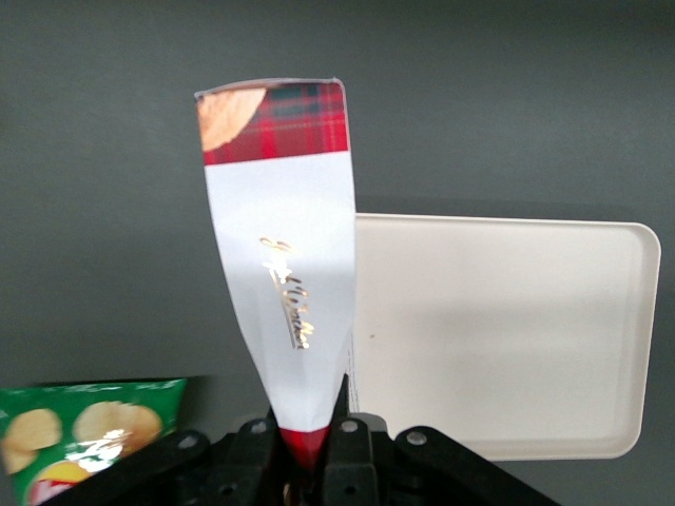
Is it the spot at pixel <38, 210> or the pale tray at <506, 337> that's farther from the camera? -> The pale tray at <506, 337> lies farther out.
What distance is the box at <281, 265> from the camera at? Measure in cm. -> 11.2 cm, roughly.
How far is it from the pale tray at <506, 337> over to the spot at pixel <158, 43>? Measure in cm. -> Straight line: 47.1 cm.
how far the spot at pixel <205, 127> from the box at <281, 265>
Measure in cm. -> About 4.2 cm.
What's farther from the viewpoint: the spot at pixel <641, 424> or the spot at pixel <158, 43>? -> Looks like the spot at pixel <641, 424>.
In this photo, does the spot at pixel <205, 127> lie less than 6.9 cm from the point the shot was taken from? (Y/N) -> N.
